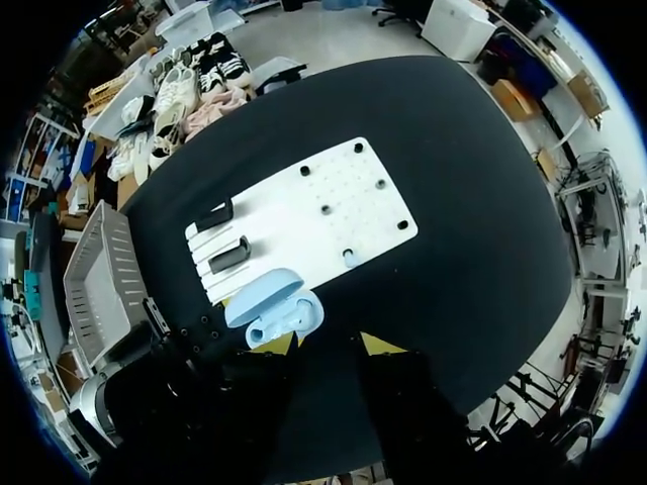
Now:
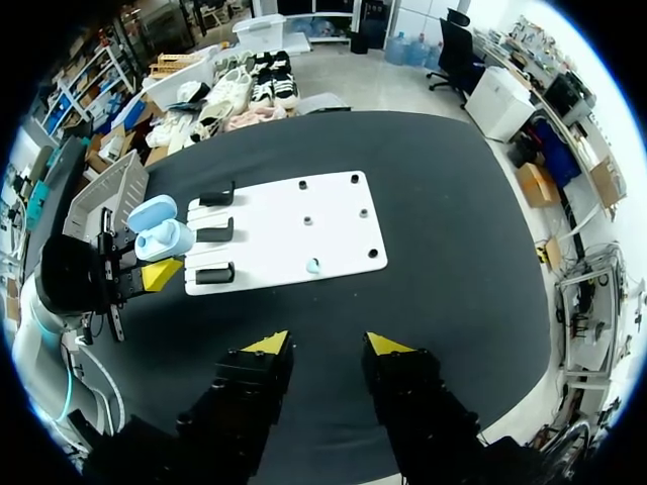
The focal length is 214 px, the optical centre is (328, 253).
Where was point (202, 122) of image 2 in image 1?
[160, 134]
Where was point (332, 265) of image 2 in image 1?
[365, 249]
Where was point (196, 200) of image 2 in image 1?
[192, 226]
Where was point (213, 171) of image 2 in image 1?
[196, 186]
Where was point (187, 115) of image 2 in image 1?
[141, 134]
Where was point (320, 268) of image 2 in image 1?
[356, 256]
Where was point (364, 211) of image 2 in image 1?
[381, 181]
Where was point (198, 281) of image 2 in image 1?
hidden
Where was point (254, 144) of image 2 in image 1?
[230, 141]
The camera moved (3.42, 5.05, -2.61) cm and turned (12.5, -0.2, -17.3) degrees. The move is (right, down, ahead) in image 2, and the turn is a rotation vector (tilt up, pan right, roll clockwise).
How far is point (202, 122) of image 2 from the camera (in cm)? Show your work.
In image 1: (160, 134)
Lens distortion: too large to triangulate
Estimated depth ≈ 55.1 cm
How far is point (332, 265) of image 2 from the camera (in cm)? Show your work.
In image 1: (365, 249)
Lens distortion: small
With the camera's turn undone = (365, 249) rotated by (-12.5, 0.2, 17.3) degrees = (359, 307)
Disparity in y = 307 − 265 = 42 px
Pixels from centre = 307 − 253 = 54 px
Depth = (focal length × move down − pixels from centre × move ahead) / disparity = (214 × 5.05 − 54 × (-2.61)) / 42 = (1080.7 − (-140.94)) / 42 = 1221.64 / 42 = 29.1 cm
